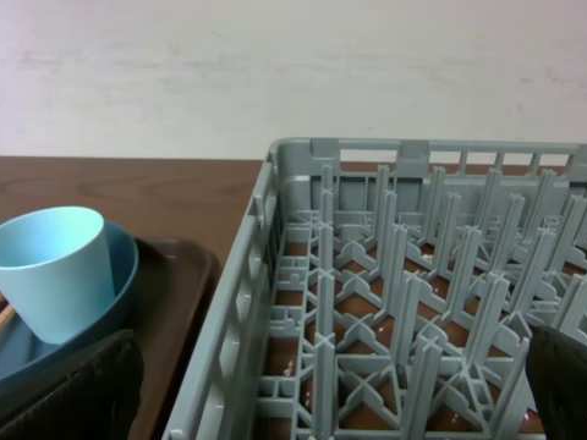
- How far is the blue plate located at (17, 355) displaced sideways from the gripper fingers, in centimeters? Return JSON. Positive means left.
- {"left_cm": 23}
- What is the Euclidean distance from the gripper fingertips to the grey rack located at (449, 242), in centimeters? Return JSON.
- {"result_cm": 29}
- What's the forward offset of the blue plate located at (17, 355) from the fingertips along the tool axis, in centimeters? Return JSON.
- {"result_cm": 15}
